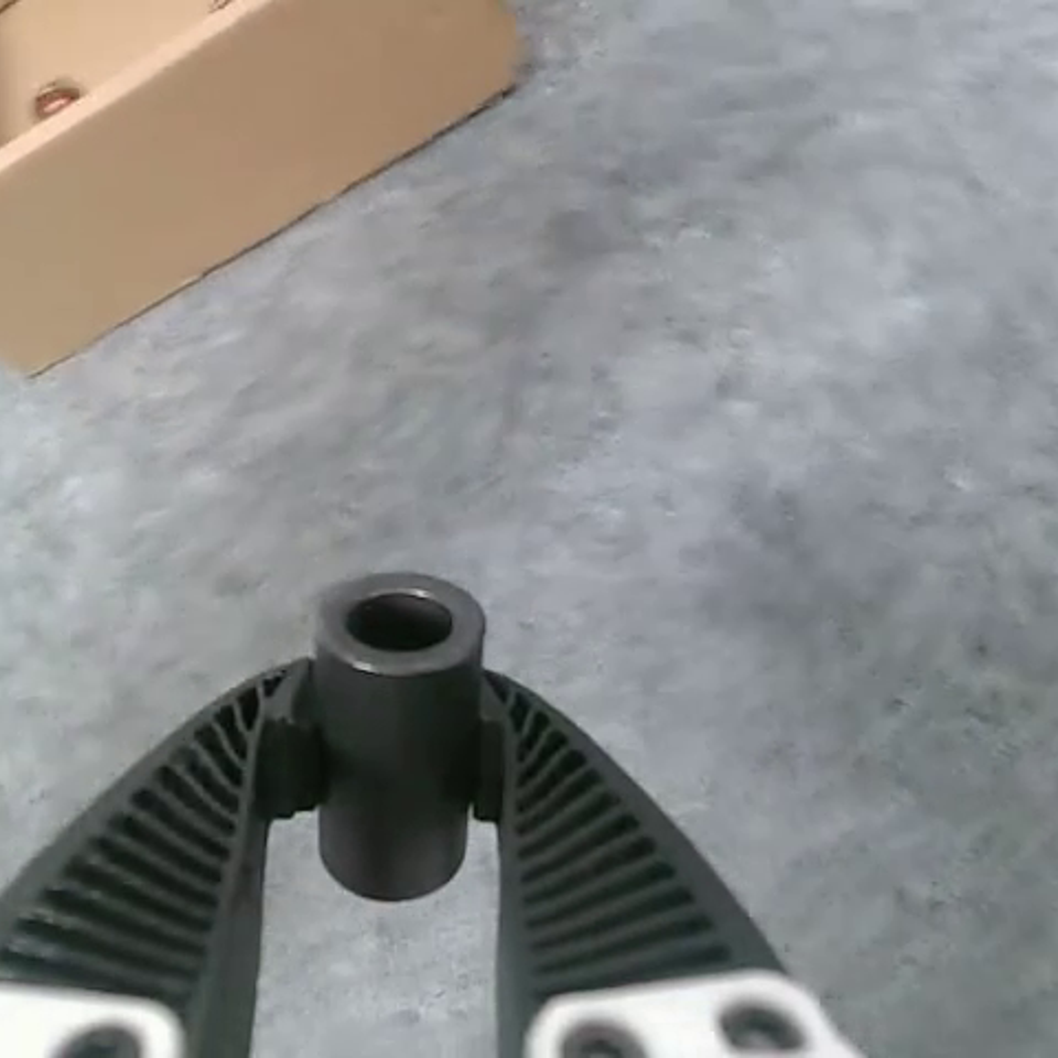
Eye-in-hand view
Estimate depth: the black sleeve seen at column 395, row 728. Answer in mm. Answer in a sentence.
Looking through the camera, the black sleeve seen at column 395, row 728 is about 109 mm away.
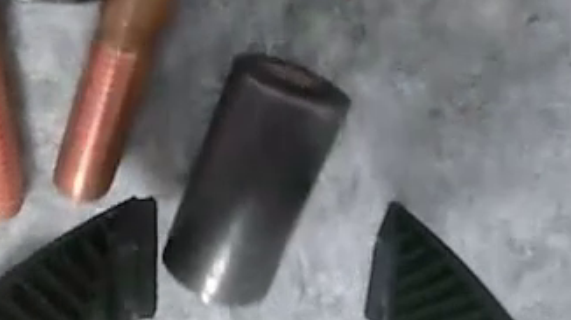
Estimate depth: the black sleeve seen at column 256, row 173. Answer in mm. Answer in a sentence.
Looking through the camera, the black sleeve seen at column 256, row 173 is about 110 mm away.
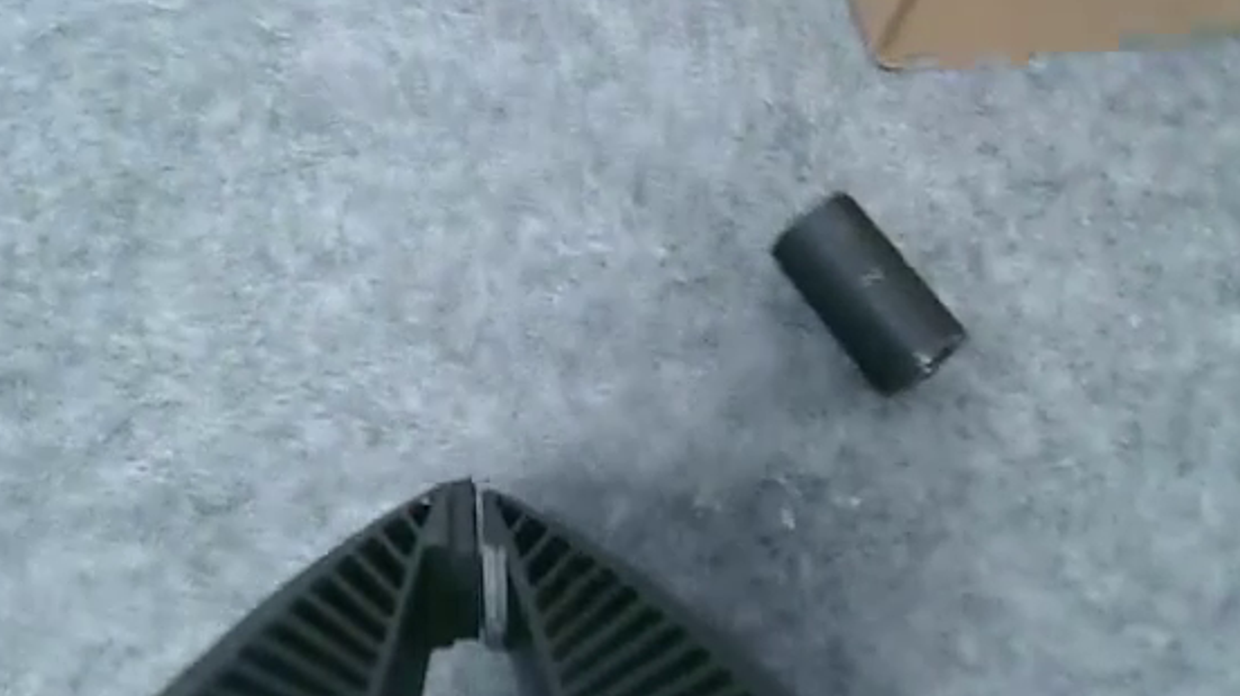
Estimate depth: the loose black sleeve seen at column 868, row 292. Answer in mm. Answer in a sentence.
Looking through the camera, the loose black sleeve seen at column 868, row 292 is about 176 mm away.
